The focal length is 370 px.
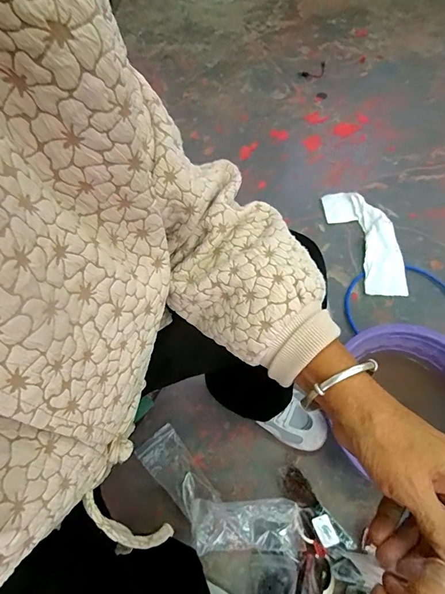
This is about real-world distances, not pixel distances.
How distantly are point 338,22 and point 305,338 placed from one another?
176.0cm

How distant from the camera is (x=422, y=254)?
0.959m

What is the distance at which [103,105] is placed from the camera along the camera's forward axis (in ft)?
0.534

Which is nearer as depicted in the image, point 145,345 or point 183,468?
point 145,345

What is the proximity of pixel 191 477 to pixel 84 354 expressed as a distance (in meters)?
0.546

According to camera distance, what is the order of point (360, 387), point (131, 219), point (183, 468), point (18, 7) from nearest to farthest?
point (18, 7) < point (131, 219) < point (360, 387) < point (183, 468)

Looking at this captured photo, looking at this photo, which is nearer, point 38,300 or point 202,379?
point 38,300

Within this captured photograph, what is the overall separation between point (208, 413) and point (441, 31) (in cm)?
187.6

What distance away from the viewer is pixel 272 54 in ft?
4.572

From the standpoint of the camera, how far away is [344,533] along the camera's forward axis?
23.68 inches

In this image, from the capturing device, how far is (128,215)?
8.61 inches

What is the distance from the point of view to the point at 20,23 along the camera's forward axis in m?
0.135

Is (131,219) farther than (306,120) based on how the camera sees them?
No

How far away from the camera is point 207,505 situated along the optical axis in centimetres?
63.1

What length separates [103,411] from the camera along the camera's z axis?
22.4cm

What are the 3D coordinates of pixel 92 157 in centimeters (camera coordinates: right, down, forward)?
(-6.3, -6.8, 18.0)

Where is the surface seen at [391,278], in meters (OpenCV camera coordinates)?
(0.405, -0.045, 0.880)

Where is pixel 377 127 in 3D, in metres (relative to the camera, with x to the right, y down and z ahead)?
(0.490, -0.536, 1.166)

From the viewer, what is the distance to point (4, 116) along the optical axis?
16.3cm

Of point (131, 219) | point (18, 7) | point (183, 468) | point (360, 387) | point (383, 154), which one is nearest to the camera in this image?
point (18, 7)

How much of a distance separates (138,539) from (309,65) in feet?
4.980

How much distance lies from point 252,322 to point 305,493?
0.509 meters

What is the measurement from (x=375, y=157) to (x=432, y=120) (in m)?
0.282
